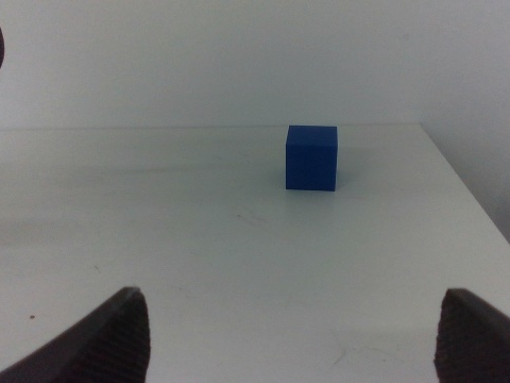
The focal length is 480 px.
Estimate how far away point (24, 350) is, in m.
0.312
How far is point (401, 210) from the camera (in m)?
0.452
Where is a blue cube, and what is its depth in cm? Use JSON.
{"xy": [310, 139], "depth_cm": 47.3}
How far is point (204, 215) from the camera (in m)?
0.453
